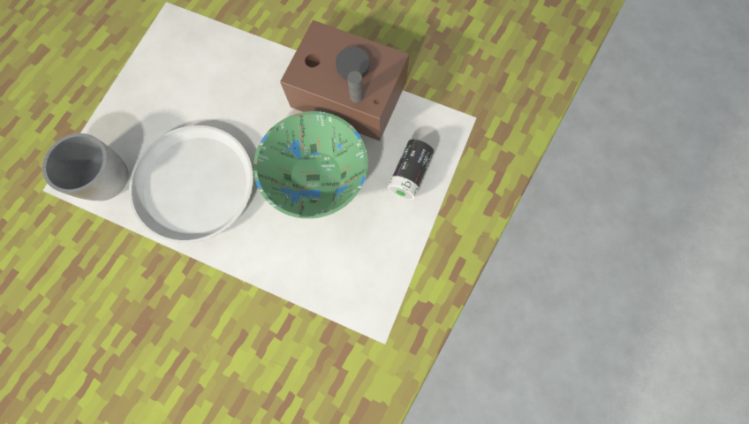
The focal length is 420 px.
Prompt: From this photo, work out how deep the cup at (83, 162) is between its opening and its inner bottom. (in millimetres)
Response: 46mm.

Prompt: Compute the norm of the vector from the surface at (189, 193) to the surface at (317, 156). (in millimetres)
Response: 156mm.

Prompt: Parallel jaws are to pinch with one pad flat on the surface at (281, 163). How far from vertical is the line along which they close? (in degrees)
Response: 54°.

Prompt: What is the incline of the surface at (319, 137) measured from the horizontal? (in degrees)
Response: 53°.

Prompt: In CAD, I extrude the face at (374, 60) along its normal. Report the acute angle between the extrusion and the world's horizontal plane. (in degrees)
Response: 90°.

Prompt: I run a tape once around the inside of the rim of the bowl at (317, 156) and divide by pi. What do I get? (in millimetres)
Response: 118mm.

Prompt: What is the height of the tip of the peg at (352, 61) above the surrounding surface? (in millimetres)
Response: 9mm.

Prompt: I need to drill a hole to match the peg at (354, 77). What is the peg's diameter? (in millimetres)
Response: 15mm.

